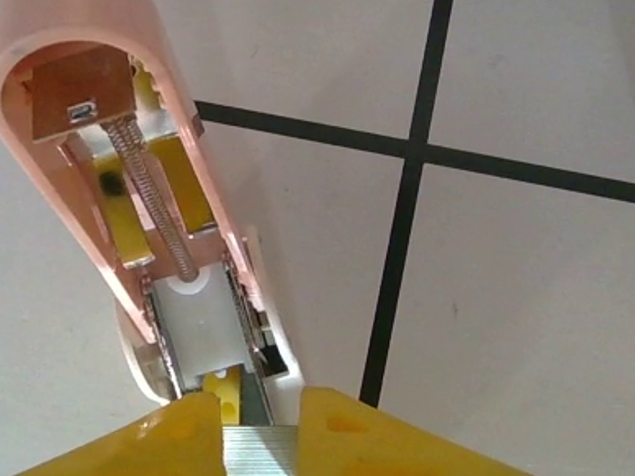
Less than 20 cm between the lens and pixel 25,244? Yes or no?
yes
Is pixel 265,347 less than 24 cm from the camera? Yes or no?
yes
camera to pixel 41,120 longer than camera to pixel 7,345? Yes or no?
no
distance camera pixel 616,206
13.6 cm
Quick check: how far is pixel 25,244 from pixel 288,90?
6.5 cm
